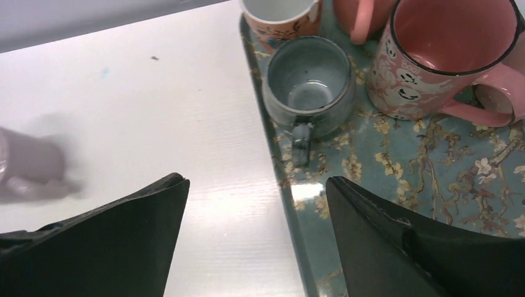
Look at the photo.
Q: How far does the hand have to reach forward to get level with the orange mug at (361, 15)?
A: roughly 0.170 m
Q: Which way is the orange mug at (361, 15), left or right of the gripper jaws?
A: right
